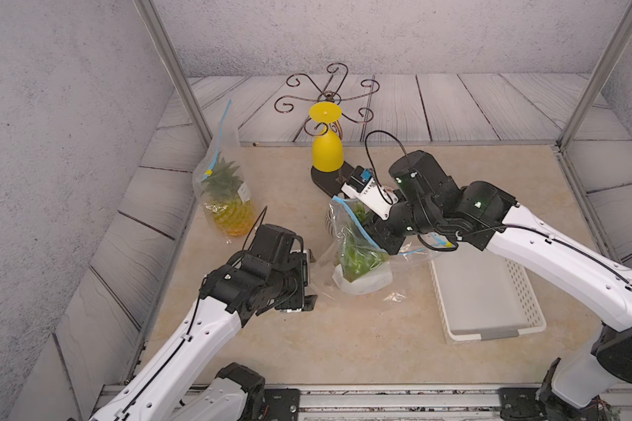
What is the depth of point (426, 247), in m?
0.630
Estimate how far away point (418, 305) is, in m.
0.895
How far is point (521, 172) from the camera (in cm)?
116.0
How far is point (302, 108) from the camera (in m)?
0.866
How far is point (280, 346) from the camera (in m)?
0.833
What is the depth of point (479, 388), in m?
0.779
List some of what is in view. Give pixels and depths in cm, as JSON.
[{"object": "white perforated plastic basket", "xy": [479, 296], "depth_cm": 87.8}, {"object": "yellow plastic wine glass", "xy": [327, 147], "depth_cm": 91.9}, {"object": "aluminium mounting rail", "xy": [291, 412], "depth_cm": 74.0}, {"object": "copper wire glass stand", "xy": [331, 177], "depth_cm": 111.8}]
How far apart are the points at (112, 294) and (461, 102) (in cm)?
102.7
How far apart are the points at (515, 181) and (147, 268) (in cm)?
104.0
